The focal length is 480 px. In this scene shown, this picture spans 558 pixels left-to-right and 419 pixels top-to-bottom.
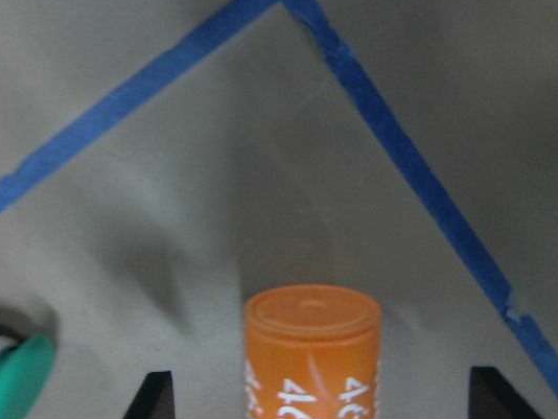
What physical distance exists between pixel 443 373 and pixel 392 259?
53 millimetres

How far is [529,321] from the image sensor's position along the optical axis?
194 mm

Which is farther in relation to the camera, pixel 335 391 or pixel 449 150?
pixel 449 150

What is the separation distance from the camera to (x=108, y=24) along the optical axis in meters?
0.171

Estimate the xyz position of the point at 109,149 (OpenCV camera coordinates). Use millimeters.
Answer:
(-62, -22, 178)

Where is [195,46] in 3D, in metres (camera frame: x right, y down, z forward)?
(-0.030, -0.058, 0.173)

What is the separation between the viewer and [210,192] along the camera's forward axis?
18.2 cm

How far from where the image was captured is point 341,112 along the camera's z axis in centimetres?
17.9

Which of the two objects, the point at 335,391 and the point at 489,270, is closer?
the point at 335,391

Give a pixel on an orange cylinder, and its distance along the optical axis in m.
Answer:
(310, 373), 0.154 m

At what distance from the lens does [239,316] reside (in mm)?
190

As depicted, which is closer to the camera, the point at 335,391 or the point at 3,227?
the point at 335,391

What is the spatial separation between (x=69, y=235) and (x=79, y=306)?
28mm

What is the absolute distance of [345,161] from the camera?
18.2 cm

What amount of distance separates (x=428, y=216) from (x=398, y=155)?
0.088 feet

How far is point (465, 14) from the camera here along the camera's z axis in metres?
0.175

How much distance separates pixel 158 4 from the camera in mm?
171

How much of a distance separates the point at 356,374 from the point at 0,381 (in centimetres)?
11.6
